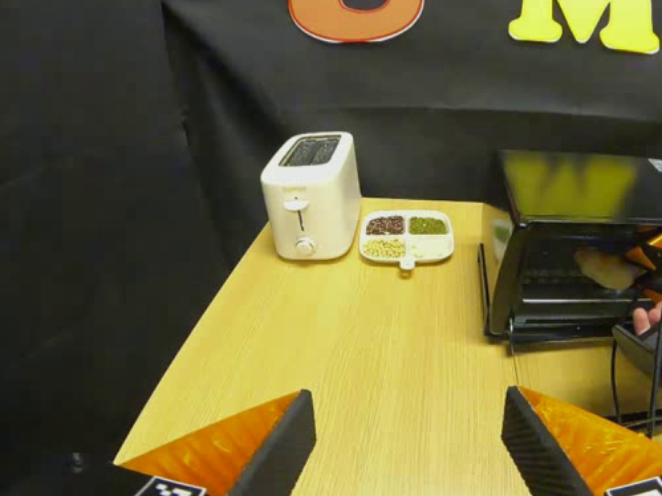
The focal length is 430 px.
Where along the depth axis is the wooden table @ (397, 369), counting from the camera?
43.5 cm.
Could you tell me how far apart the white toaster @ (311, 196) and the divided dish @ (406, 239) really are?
17.6 cm.
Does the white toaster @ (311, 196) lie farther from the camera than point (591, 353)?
Yes.
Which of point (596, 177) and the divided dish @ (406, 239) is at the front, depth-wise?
Point (596, 177).
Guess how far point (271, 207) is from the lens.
58.2 cm.
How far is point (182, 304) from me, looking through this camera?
88.1 cm.
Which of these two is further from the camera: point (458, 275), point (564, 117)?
Point (564, 117).
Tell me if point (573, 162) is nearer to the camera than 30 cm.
No.
